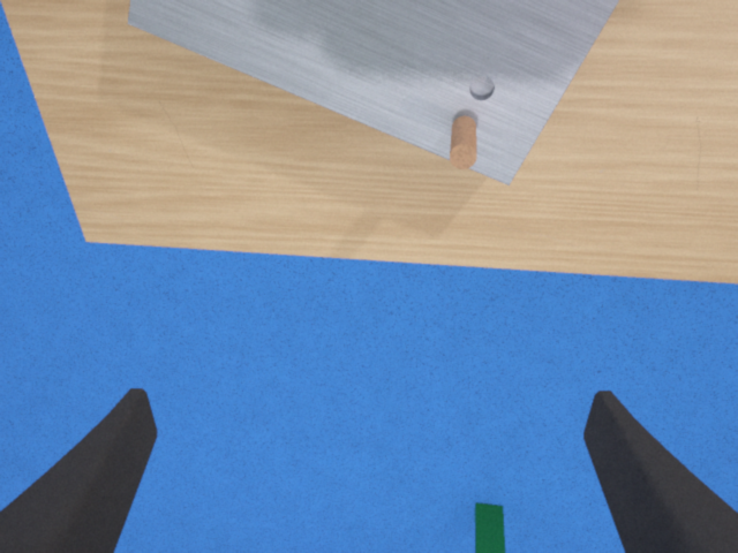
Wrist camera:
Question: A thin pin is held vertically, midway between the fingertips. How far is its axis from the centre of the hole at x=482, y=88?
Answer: roughly 0.9 inches

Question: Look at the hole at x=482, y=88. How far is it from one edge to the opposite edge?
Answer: roughly 0.5 inches

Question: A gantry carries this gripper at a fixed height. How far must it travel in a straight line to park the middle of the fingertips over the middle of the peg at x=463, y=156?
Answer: roughly 1.0 inches

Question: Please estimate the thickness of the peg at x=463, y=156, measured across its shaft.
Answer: roughly 0.5 inches

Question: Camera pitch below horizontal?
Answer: roughly 54°

